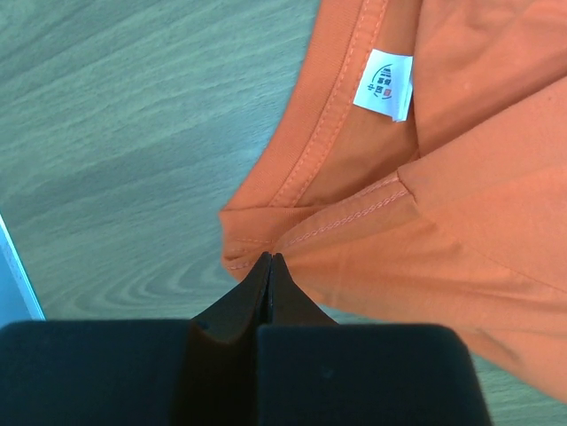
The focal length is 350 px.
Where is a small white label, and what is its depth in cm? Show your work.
Position in the image: (384, 90)
Opposite edges: (379, 112), (392, 54)
Apparent span = sqrt((392 - 379)**2 + (112 - 54)**2) = 59 px
Real span ~ 2.6 cm
Depth = focal length * real span / apparent span = 350 * 2.6 / 59 = 15.4 cm
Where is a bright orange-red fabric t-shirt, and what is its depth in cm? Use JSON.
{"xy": [428, 217], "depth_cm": 15.7}
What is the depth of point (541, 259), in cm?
15.4
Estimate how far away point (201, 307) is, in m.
0.199
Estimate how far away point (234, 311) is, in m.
0.084
